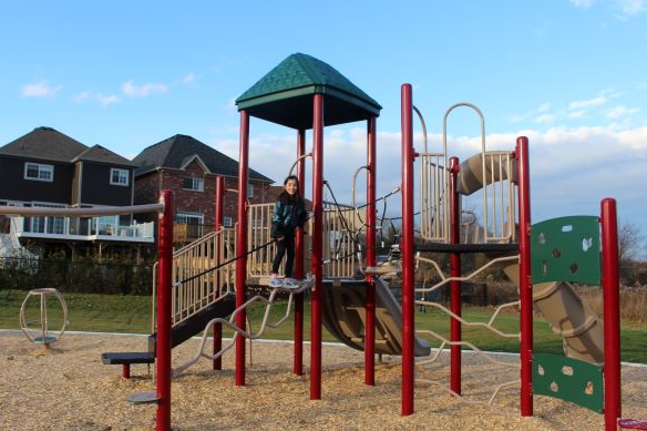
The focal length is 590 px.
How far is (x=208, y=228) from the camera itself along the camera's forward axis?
33.4 metres

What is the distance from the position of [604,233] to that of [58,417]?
5058mm

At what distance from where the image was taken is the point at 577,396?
4.93m

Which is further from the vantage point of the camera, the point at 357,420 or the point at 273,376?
the point at 273,376

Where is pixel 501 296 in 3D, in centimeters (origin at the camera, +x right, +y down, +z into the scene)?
(830, 378, 2761)

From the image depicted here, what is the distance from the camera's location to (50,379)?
288 inches

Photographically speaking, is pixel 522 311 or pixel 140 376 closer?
pixel 522 311

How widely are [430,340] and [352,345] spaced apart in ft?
21.2

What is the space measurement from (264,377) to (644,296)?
15.4 m

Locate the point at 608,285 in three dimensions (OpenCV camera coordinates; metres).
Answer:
(2.19, 0.54, 4.55)

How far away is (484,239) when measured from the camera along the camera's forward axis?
5.76 metres

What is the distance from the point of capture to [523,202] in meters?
5.55

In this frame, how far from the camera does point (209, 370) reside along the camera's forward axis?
8119 mm

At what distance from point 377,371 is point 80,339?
20.7ft

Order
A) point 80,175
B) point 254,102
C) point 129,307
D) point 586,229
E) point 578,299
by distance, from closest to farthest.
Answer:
1. point 586,229
2. point 578,299
3. point 254,102
4. point 129,307
5. point 80,175

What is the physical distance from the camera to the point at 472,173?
20.8 feet

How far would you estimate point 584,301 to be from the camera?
19.2 ft

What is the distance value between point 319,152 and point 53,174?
3113cm

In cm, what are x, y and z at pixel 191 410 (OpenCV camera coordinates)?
(-131, 193, 575)

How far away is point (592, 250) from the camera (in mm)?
4809

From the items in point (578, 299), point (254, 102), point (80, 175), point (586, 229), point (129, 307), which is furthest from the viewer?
point (80, 175)

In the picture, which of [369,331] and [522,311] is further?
[369,331]

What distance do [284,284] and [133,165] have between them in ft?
99.5
